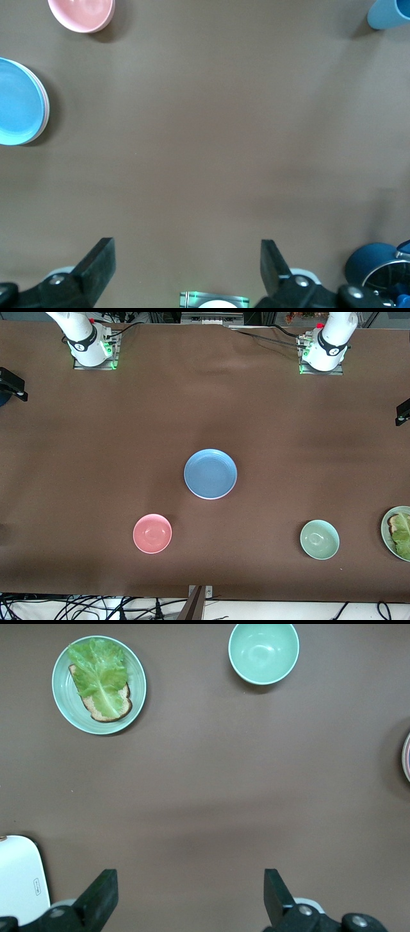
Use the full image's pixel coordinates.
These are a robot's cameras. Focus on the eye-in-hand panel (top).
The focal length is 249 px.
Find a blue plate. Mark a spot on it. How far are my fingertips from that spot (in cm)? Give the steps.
Where the fingertips would meet: at (190, 245), depth ≈ 16.4 cm
Blue plate: at (20, 102), depth ≈ 59.4 cm
Ahead = object depth - fingertip depth = 59.4 - 16.4 = 43.0 cm
Right of the fingertips ≈ -44.1 cm
Down from the fingertips ≈ -18.9 cm
Straight-line distance = √(ahead² + right² + down²) = √(43.0² + (-44.1)² + (-18.9)²) = 64.4 cm
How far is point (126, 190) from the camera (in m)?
0.64
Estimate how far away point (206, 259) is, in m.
0.67
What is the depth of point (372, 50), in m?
0.54
